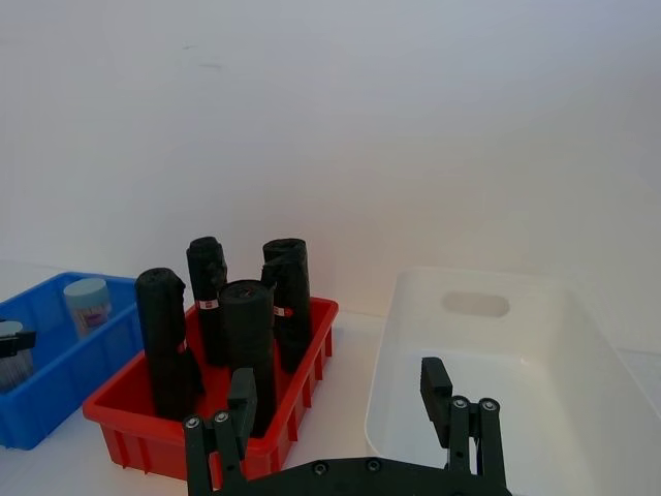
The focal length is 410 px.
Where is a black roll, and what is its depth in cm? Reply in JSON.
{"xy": [176, 376], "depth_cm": 39.6}
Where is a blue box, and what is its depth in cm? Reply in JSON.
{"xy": [72, 366], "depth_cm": 42.5}
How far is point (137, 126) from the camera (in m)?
0.611
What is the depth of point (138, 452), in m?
0.351
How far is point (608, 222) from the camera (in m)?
0.483
